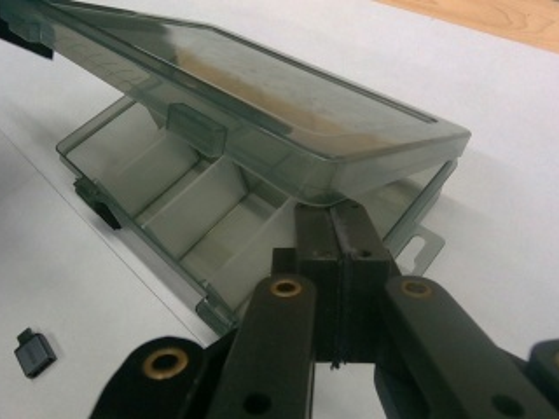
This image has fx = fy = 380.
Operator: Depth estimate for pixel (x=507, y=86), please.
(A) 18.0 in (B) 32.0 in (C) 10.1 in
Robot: C
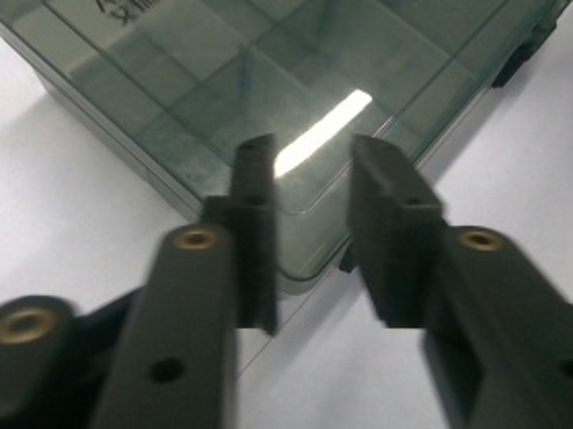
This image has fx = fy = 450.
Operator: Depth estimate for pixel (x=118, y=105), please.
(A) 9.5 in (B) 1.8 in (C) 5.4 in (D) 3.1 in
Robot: C
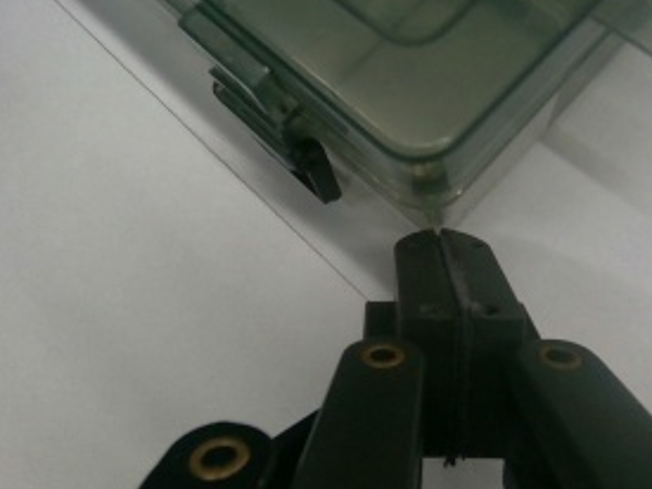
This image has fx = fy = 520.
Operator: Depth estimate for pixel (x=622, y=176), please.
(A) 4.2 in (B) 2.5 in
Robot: A
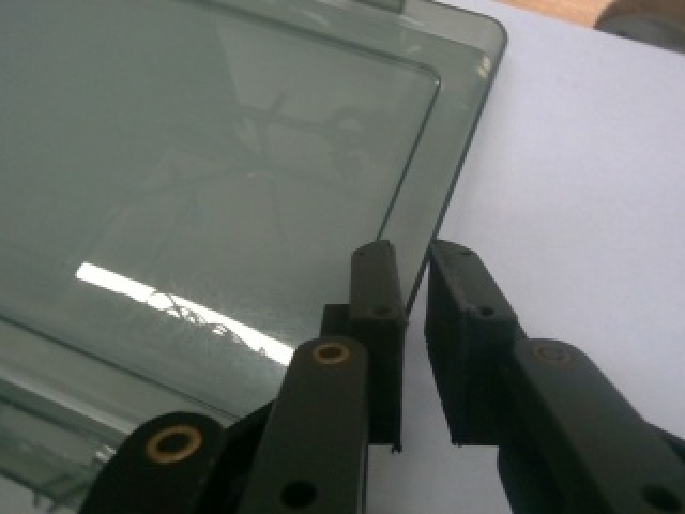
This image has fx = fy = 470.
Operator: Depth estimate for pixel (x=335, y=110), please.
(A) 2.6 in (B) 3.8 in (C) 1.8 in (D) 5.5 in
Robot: D
